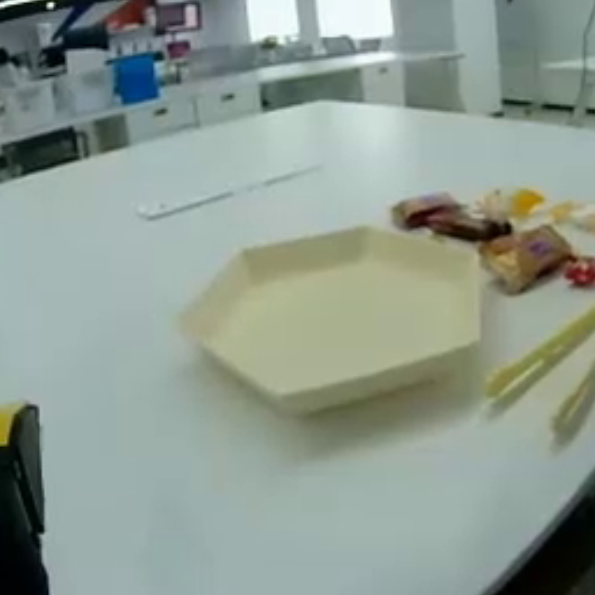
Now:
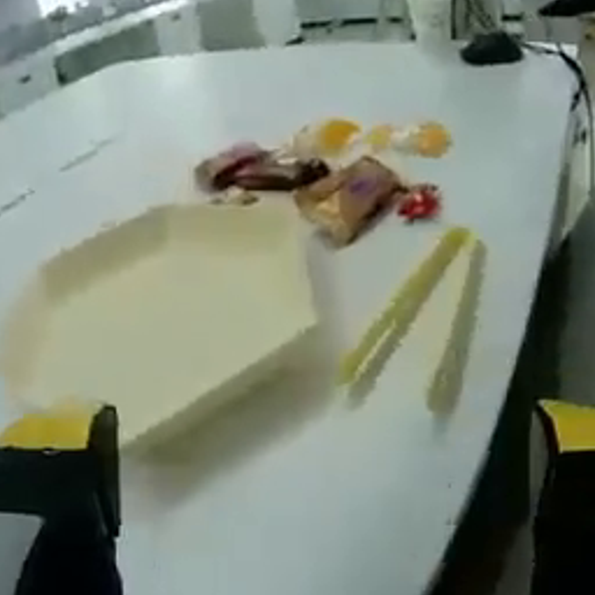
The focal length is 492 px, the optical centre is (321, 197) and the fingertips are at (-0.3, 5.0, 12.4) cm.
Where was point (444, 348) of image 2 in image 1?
[577, 387]
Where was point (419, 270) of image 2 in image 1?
[573, 324]
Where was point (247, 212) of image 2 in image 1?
[436, 247]
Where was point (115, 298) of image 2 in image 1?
[305, 292]
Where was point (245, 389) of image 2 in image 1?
[404, 382]
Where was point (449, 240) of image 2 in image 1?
out of view
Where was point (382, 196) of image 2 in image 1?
[554, 261]
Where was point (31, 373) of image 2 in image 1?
[220, 335]
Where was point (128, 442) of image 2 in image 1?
[279, 401]
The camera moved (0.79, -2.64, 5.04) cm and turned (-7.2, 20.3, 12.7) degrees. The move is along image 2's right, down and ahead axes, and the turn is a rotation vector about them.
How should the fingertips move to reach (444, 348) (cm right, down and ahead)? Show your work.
Match in image 1: (577, 387)
Lens distortion: too large to triangulate
Depth ≈ 24.5 cm
Right of the camera ≈ 6.4 cm
Down from the camera ≈ 7.9 cm
From the fingertips = (right, down, depth) - fingertips = (6.4, 7.9, 24.5) - (-0.3, 5.0, 12.4) = (6.7, 2.9, 12.1) cm
Would the fingertips close on that exact spot? no
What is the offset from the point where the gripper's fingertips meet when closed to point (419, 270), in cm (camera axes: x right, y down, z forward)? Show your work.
Match in image 1: (573, 324)
Lens distortion: too large to triangulate
Depth ≈ 28.9 cm
Right of the camera ≈ 5.9 cm
Down from the camera ≈ 4.4 cm
From the fingertips = (right, down, depth) - fingertips = (5.9, 4.4, 28.9) - (-0.3, 5.0, 12.4) = (6.2, -0.6, 16.5) cm
Would the fingertips close on that exact spot? no
